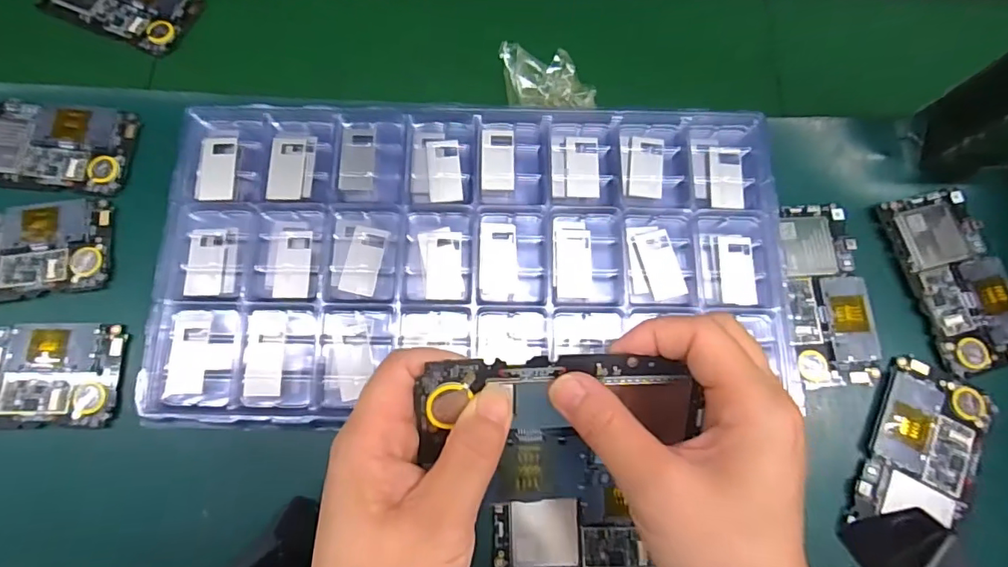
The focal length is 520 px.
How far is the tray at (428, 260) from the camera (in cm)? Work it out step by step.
Opposite edges: (155, 269), (780, 269)
Physical size ≈ 41.1 cm
Size in the image = 780 - 155 = 625 px
Depth = focal length * physical size / size in the image = 520 * 41.1 / 625 = 34.2 cm
